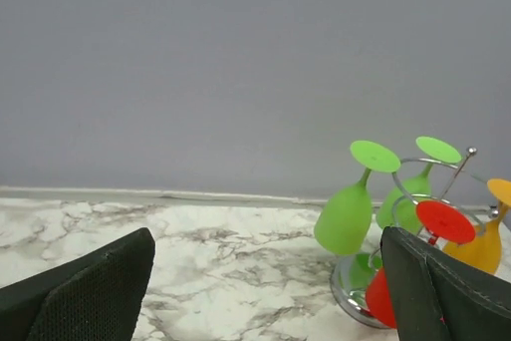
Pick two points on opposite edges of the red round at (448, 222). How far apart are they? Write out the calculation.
Real size: about 7.2 cm
Edge pixels: (417, 210), (475, 233)
Size in the image = sqrt((475 - 417)^2 + (233 - 210)^2) = 62 px
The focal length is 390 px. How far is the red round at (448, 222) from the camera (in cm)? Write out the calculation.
Depth = focal length * real size / size in the image = 390 * 7.2 / 62 = 45.3 cm
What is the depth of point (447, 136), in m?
0.827
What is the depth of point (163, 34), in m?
0.568
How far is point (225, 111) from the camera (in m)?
0.672
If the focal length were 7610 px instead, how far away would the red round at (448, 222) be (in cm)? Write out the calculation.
Depth = focal length * real size / size in the image = 7610 * 7.2 / 62 = 883.7 cm
